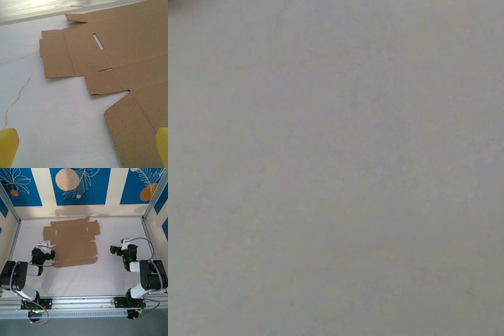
[request] I want the one farther from the camera, the spot at (362,107) or the spot at (428,243).
[a] the spot at (362,107) [b] the spot at (428,243)
[reply] a
[request] What's the range from the camera to the spot at (237,59)?
[a] 0.242m [b] 0.347m
[reply] a
[request] Which is the far one, the spot at (330,181) or the spot at (327,3)?
[a] the spot at (327,3) [b] the spot at (330,181)
[reply] a
[request] how about the spot at (347,307), is it farther than 0.36m from the camera
[a] No [b] Yes
[reply] a
